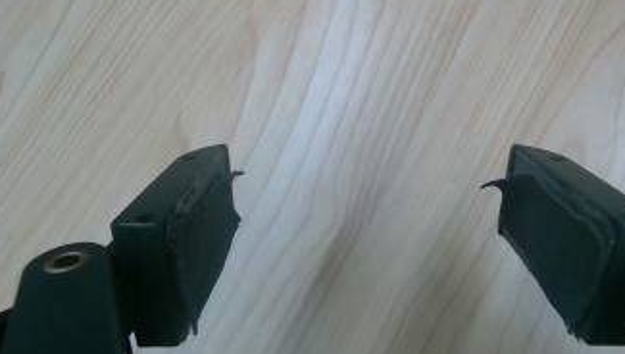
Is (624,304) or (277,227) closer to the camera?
(624,304)

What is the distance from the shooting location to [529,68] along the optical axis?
139 mm

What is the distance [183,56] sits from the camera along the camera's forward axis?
175 mm

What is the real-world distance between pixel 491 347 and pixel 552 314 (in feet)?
0.065

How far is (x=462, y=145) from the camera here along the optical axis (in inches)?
5.35

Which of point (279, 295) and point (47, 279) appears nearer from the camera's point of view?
point (47, 279)

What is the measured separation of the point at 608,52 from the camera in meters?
0.135

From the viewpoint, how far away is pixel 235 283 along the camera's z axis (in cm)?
13.8

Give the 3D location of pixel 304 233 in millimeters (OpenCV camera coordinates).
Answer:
(-2, 19, 138)

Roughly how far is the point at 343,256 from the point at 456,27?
0.306ft

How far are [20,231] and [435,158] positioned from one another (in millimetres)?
156

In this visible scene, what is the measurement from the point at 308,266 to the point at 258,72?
7.8cm

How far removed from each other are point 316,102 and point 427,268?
7.0cm

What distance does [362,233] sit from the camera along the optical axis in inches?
5.26

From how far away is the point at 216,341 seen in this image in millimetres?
133

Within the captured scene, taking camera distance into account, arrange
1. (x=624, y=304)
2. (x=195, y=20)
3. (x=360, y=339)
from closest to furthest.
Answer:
(x=624, y=304) < (x=360, y=339) < (x=195, y=20)

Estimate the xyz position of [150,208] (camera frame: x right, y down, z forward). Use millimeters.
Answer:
(-29, 6, 76)

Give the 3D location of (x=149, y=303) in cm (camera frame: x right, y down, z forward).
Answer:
(-2.9, 2.2, 7.5)

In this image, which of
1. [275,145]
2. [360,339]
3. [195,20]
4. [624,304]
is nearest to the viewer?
[624,304]

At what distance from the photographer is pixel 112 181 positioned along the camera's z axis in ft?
0.533

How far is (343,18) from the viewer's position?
164 mm

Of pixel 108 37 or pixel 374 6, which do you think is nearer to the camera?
pixel 374 6

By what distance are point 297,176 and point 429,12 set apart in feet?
0.263
